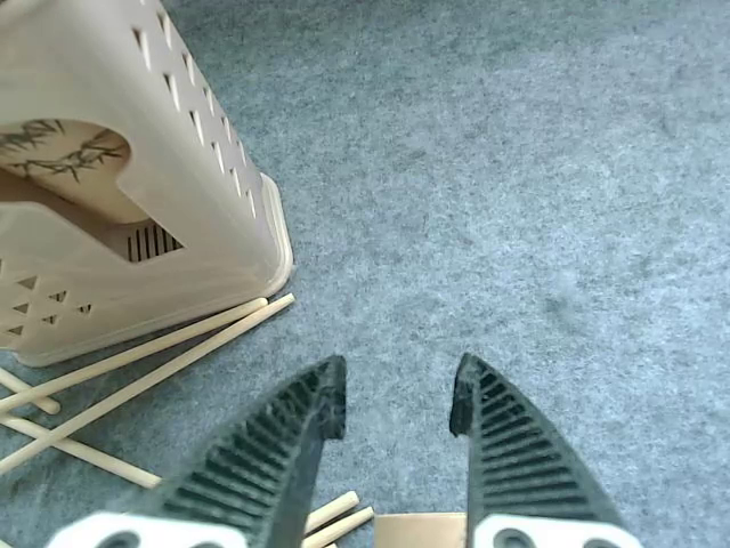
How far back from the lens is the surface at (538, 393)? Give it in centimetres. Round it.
21 centimetres
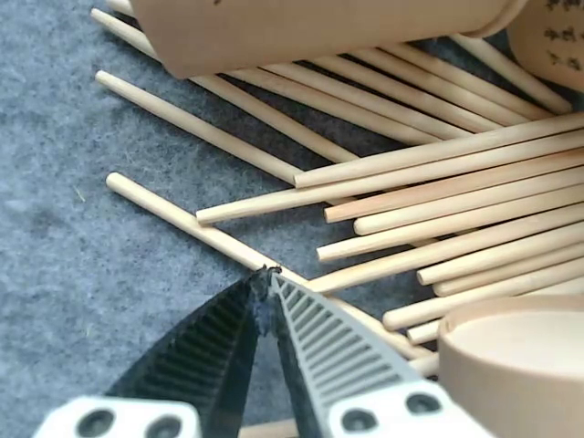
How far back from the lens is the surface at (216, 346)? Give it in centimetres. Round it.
9 centimetres
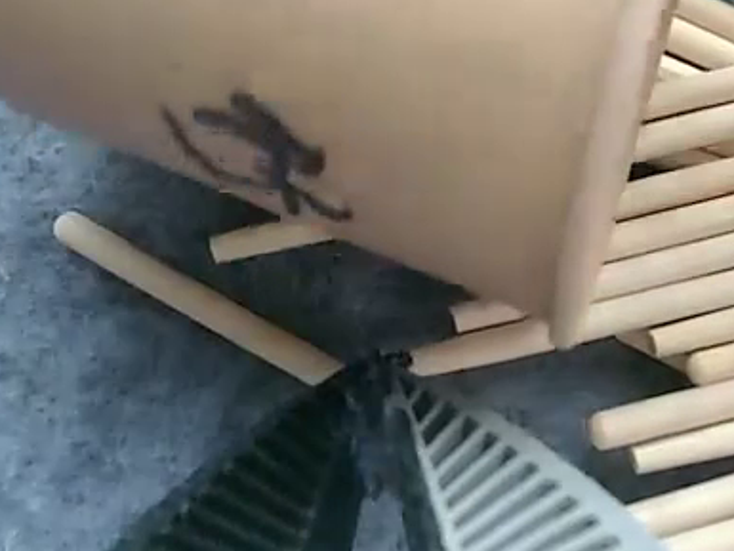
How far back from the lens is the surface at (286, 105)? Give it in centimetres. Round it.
8 centimetres
